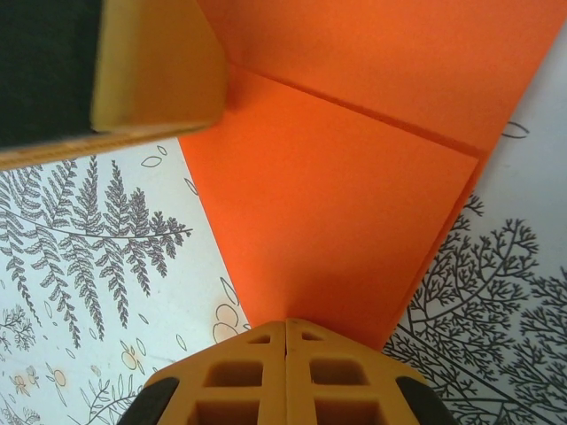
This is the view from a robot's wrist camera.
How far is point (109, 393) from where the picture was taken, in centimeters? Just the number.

14.3

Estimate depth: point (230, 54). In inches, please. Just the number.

3.5

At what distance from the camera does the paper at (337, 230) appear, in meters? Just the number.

0.083

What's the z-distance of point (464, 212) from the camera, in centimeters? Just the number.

7.0

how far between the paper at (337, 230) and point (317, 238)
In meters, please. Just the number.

0.006

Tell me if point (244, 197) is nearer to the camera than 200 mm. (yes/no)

Yes.

